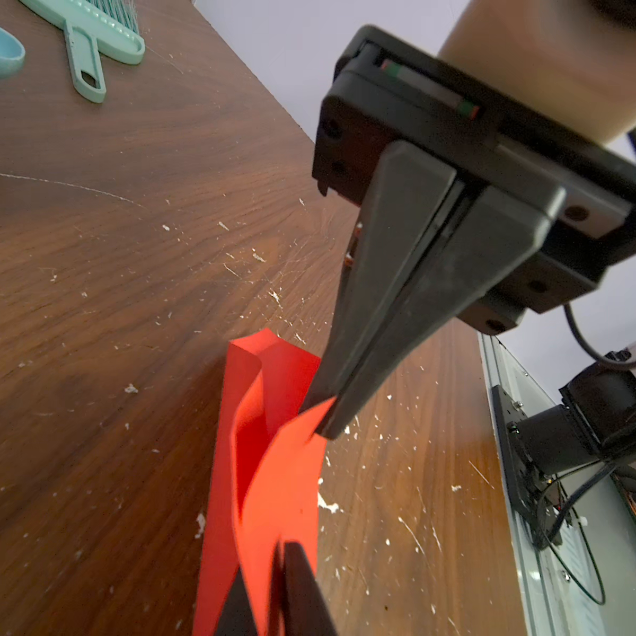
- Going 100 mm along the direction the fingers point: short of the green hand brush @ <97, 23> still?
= Yes
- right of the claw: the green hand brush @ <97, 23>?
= No
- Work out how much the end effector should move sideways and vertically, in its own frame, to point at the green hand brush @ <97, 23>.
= 146 mm to the left, 180 mm up
